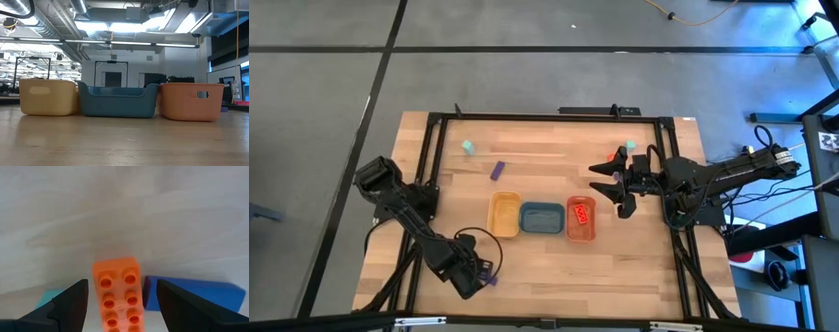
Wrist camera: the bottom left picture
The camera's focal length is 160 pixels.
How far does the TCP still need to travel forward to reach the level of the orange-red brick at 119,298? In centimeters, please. Projected onto the approach axis, the distance from the fingertips to the orange-red brick at 119,298 comes to 1.3 cm.
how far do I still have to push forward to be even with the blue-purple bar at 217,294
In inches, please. The fingertips would come level with the blue-purple bar at 217,294 after a forward move of 1.6 in.
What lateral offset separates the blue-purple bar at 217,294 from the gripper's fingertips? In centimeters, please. The lateral shift required before the jaws line up with the blue-purple bar at 217,294 is 10.0 cm to the right.
